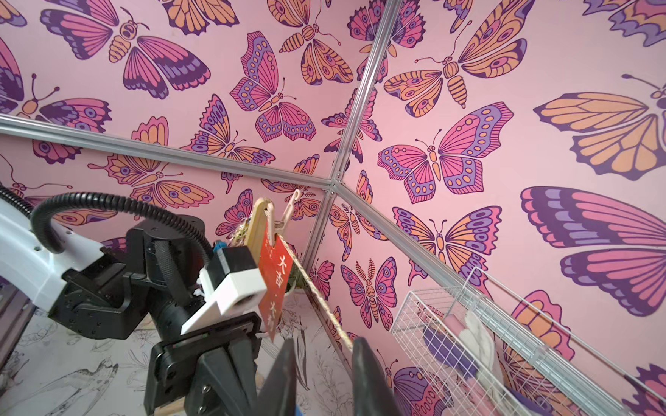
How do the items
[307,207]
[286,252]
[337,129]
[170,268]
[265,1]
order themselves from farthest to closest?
[307,207] → [337,129] → [265,1] → [286,252] → [170,268]

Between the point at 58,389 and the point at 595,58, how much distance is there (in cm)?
105.0

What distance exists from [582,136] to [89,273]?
2.182 ft

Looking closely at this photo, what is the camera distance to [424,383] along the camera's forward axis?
56.8 cm

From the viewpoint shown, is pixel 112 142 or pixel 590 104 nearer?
pixel 590 104

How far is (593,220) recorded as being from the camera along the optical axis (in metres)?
0.38

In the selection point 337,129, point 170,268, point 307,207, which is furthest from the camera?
point 307,207

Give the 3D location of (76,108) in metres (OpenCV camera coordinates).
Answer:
(-0.539, -0.194, 0.516)

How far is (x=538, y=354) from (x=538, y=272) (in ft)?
0.38

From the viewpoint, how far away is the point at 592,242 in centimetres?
38.1

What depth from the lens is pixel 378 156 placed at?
75.1 cm

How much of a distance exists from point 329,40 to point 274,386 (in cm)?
79.9

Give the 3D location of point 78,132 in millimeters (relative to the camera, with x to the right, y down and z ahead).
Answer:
(-538, -149, 519)

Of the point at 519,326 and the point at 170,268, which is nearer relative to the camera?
the point at 170,268

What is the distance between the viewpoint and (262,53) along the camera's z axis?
25.30 inches

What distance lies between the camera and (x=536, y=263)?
0.43 meters

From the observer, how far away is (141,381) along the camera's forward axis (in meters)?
0.52

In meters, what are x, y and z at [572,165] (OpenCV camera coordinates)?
(0.367, -0.062, 0.407)

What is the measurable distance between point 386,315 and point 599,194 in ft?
1.55

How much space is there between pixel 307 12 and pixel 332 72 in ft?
0.49

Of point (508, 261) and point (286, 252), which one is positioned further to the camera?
point (508, 261)

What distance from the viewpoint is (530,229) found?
1.447ft

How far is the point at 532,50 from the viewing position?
0.46 meters
